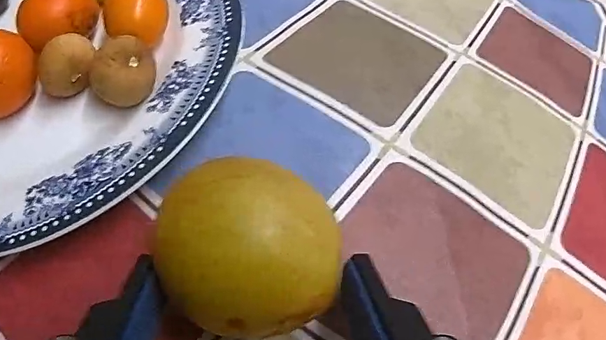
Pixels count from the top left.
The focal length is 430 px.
Determine whether the yellow fruit seen at x=248, y=248 is narrower than 7 cm.
yes
how far apart the smaller mandarin seen at x=135, y=9 and the yellow fruit seen at x=248, y=248
Give it in cm.
12.4 cm
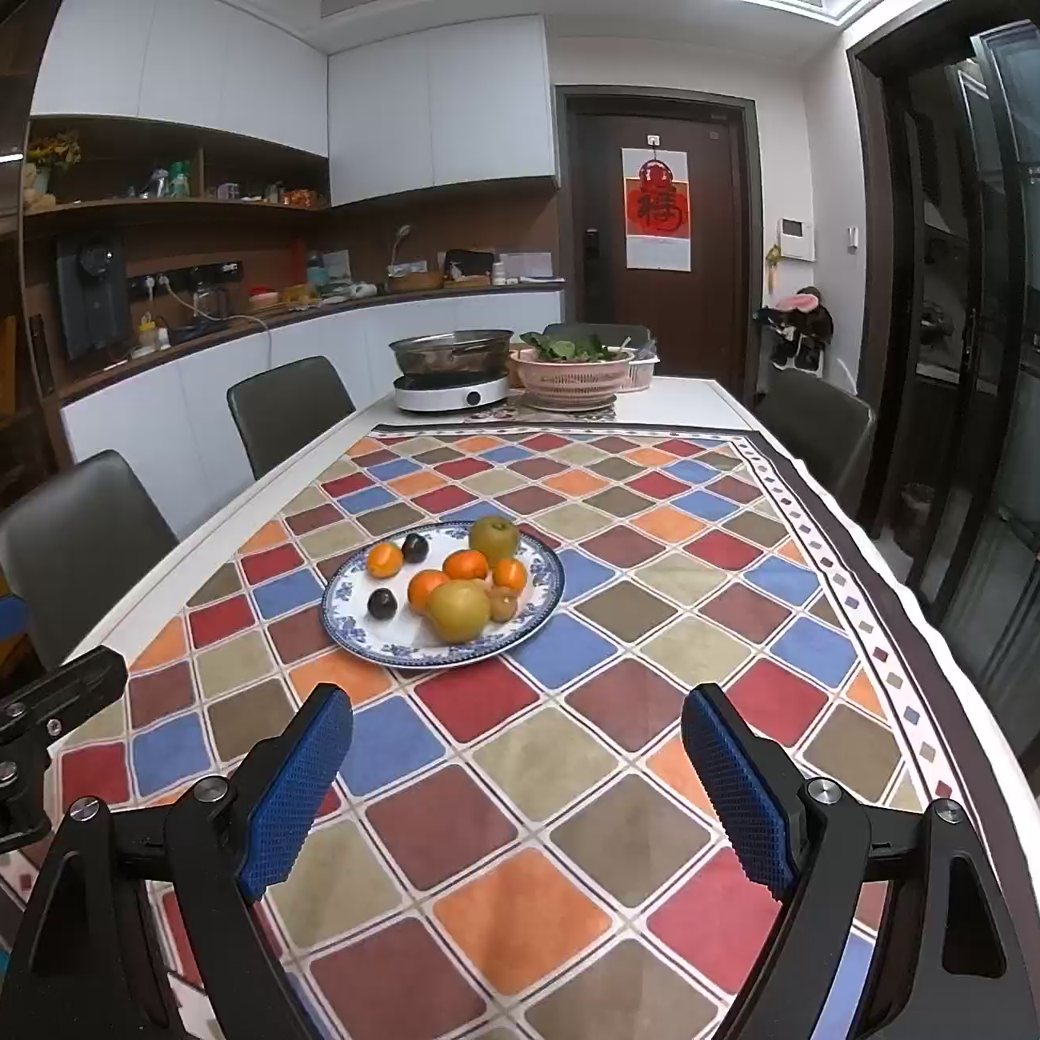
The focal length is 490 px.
how far apart the plate seen at x=405, y=641 and the yellow fruit seen at x=458, y=608
Give it in cm.
5.9 cm
